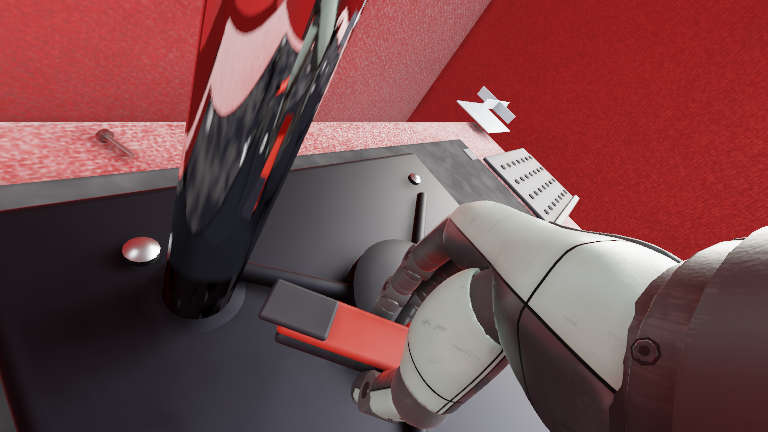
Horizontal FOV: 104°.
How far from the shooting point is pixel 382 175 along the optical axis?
1.389 ft

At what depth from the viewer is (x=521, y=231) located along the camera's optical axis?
86 millimetres

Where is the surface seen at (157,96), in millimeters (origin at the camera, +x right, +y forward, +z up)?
(-833, 1105, 439)

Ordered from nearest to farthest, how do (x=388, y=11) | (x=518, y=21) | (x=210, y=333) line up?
(x=210, y=333) < (x=388, y=11) < (x=518, y=21)

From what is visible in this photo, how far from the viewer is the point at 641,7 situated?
150.1cm

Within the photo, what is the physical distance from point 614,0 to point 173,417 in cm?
226.8

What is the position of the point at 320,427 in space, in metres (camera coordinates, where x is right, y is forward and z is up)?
(-0.041, 0.196, -0.138)

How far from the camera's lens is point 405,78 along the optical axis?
199.3 cm

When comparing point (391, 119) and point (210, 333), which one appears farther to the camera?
point (391, 119)

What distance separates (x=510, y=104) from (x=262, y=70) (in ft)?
7.174

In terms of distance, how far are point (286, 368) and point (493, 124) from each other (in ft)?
3.317

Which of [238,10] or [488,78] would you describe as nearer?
[238,10]

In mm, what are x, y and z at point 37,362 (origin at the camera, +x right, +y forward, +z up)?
(-173, 150, -73)

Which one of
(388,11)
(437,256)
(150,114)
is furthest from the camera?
(388,11)

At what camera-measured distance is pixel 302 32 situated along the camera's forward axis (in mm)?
80

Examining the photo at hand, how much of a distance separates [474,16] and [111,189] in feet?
7.374

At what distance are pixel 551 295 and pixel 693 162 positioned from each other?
2.129m

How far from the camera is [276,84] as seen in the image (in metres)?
0.090

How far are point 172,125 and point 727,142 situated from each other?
218.4 centimetres

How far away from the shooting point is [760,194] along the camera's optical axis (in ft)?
4.614

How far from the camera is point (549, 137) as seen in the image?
1879mm

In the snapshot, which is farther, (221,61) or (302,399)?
(302,399)

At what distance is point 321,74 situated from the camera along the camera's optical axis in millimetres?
95
